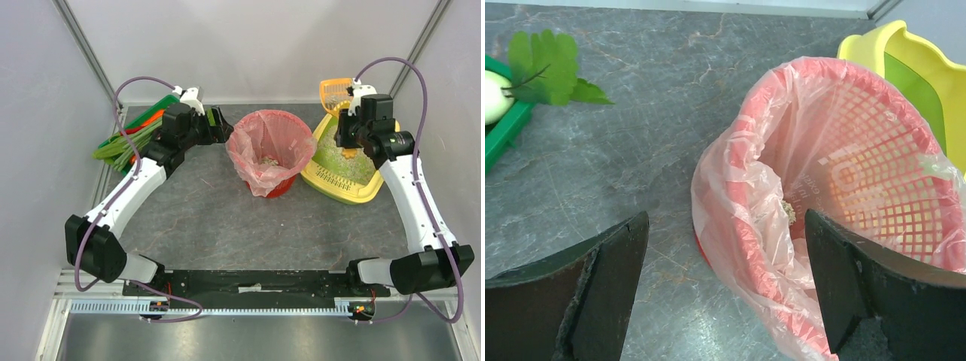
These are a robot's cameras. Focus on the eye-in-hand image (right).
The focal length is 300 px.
From the viewpoint of this shot, is the pink bag @ (846, 173) under 9 inches away? no
camera to the surface at (705, 347) distance pls
I need it in inches. 14.5 inches
Who's farther from the camera here, the surface at (585, 60) or the surface at (813, 113)? the surface at (585, 60)
